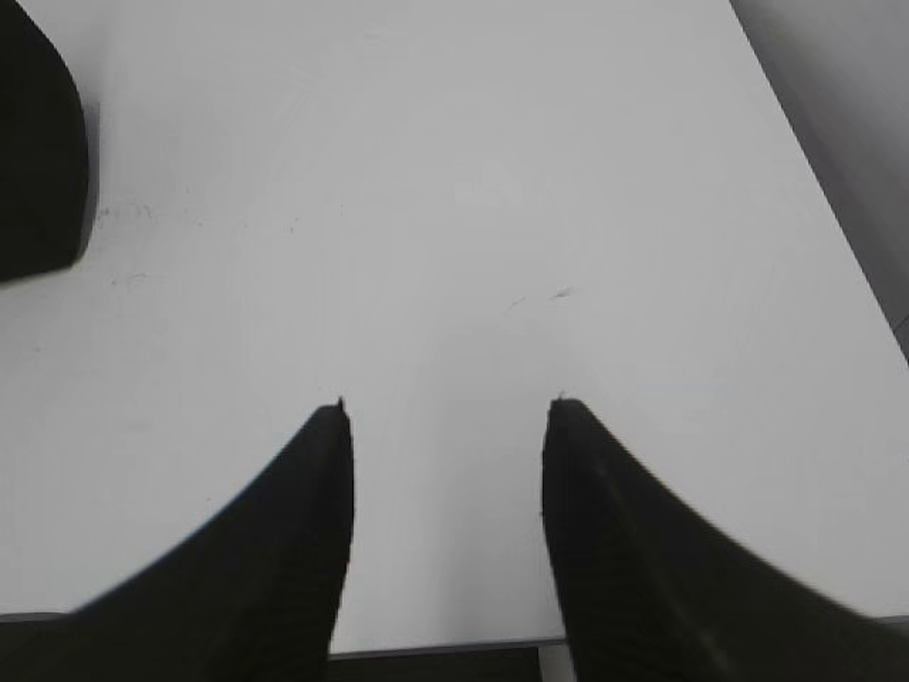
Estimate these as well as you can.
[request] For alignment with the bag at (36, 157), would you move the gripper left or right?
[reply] Looks like left.
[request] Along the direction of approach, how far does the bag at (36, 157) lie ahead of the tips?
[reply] Looks like 28.9 centimetres.
